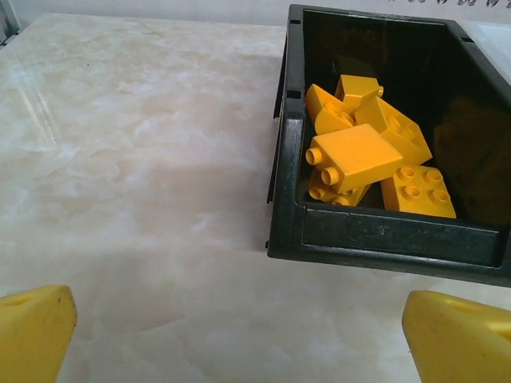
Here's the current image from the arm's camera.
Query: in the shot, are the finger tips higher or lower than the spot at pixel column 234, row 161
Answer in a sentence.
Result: In the shot, the finger tips appear lower than the spot at pixel column 234, row 161.
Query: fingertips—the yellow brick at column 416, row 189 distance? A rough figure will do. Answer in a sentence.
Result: The distance separating the yellow brick at column 416, row 189 from the fingertips is 146 millimetres.
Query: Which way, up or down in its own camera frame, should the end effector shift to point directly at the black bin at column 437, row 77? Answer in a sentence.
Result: In this camera frame, the fingers aim at the black bin at column 437, row 77 once they move up.
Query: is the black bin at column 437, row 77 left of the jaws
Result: no
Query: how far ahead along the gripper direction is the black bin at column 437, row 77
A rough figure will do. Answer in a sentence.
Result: In the pointing direction, the distance still to close between the jaws and the black bin at column 437, row 77 is 174 millimetres.
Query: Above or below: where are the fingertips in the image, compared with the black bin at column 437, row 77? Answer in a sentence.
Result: The fingertips appear below the black bin at column 437, row 77 in the image.
